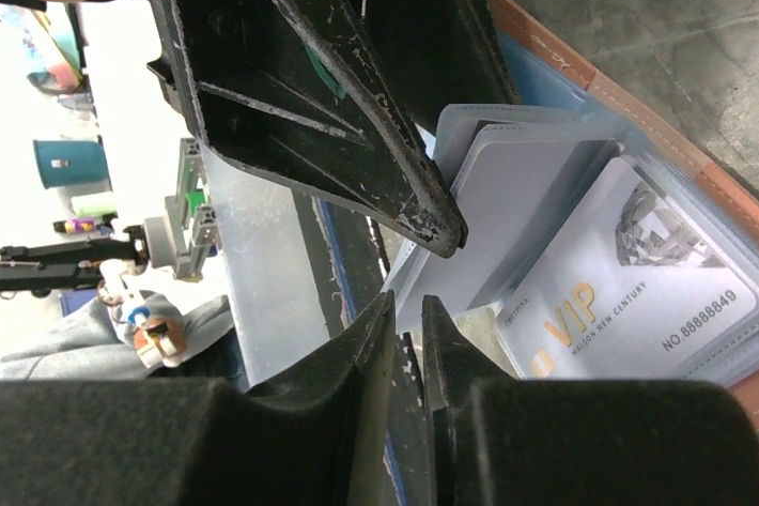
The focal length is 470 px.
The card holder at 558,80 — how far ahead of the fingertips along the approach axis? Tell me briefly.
I'd say 2.5 inches.
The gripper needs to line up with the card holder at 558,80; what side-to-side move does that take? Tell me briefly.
Maybe 2.0 inches to the right.
